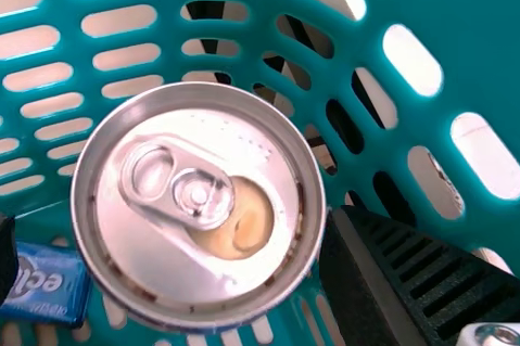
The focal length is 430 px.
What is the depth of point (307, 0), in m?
0.129
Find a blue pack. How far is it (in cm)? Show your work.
Location: (49, 293)
Edges: (40, 321), (54, 248)
Size in the image = sqrt((54 - 40)**2 + (321 - 248)**2) = 74 px
Real size ~ 3.6 cm
Depth = focal length * real size / size in the image = 430 * 3.6 / 74 = 20.9 cm
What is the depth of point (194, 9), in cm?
15.0
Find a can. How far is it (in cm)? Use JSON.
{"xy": [199, 197], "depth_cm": 9.6}
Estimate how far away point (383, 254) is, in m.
0.094
